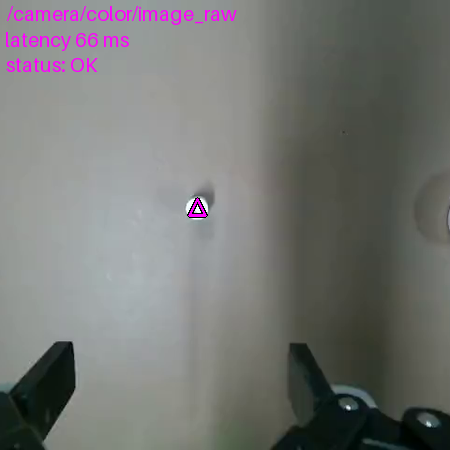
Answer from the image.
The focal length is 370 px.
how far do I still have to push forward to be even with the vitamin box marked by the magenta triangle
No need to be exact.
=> about 40 cm
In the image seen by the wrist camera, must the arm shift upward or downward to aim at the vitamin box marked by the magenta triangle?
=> up
